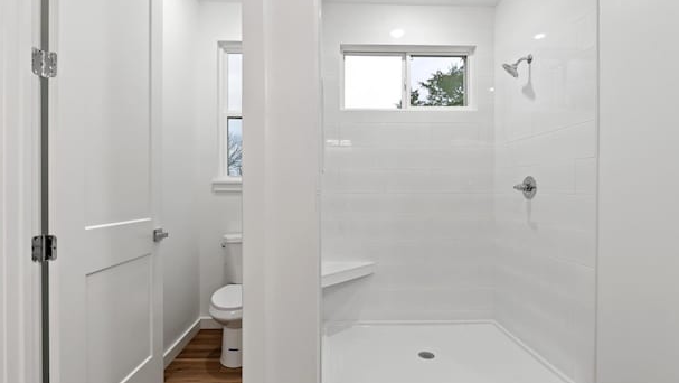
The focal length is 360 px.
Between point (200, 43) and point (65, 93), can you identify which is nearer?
point (65, 93)

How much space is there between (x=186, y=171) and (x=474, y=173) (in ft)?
6.88

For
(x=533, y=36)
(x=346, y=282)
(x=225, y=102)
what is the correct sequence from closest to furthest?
1. (x=533, y=36)
2. (x=346, y=282)
3. (x=225, y=102)

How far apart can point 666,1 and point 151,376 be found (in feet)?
8.26

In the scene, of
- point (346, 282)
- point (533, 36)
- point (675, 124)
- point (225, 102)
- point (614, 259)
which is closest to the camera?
point (675, 124)

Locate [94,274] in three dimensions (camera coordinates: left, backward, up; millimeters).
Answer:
(924, -1349, -314)

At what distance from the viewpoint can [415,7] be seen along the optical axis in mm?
2494

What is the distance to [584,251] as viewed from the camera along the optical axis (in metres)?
1.63

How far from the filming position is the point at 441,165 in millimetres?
2509

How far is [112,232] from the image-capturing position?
1.44 meters

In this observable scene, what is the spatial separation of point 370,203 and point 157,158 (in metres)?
1.35

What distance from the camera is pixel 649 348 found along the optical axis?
1.26m

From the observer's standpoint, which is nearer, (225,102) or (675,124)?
(675,124)

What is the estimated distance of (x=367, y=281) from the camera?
8.22ft

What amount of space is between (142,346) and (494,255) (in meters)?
2.18

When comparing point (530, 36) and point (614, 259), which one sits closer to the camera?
point (614, 259)

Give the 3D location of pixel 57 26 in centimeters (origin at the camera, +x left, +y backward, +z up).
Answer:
(93, -118, 55)

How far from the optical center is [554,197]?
188 cm

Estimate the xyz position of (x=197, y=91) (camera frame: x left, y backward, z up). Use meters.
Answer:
(1.14, -2.87, 0.80)

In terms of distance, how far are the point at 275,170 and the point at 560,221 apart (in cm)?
158

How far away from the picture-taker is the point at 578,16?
168cm

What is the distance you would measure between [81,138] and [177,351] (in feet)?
5.67

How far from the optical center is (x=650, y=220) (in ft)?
4.11
